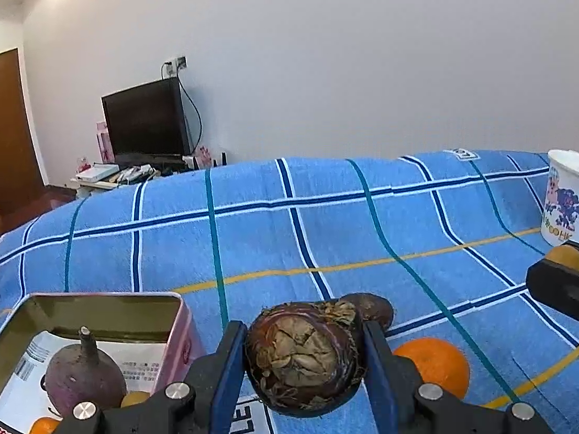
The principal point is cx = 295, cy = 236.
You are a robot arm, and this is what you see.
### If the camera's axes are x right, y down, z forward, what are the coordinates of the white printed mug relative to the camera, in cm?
(27.6, -3.0, 25.0)

